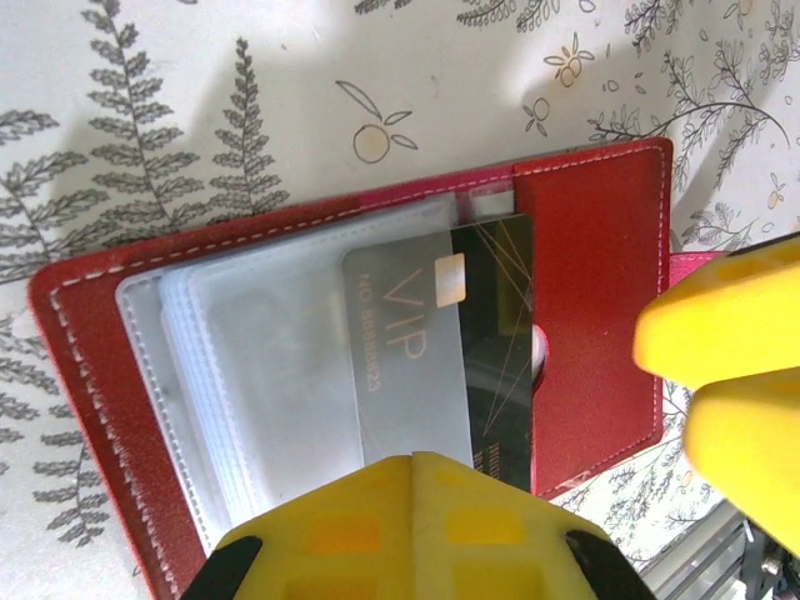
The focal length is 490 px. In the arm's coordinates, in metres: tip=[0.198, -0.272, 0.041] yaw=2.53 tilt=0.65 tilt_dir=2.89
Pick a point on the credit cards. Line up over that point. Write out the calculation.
Credit cards: at (498, 363)
Going straight down, the gripper lands at: (375, 448)
Error right in the image: about 0.036 m
Error up in the image: about 0.012 m
Image right, in the arm's axes = (cos(yaw), sin(yaw)) = (cos(2.53), sin(2.53)) = (-0.819, 0.574)
Image up, in the arm's axes = (-sin(yaw), cos(yaw)) = (-0.574, -0.819)
Move = error right * image right + error up * image up = 0.036 * (-0.819, 0.574) + 0.012 * (-0.574, -0.819) = (-0.036, 0.011) m
Target = tip + move = (0.198, -0.272) + (-0.036, 0.011) = (0.162, -0.261) m
Length of the move = sqrt((-0.036)^2 + 0.011^2) = 0.038 m
Lined up to begin with (within 0.02 m)? 0.038 >= 0.02, so no
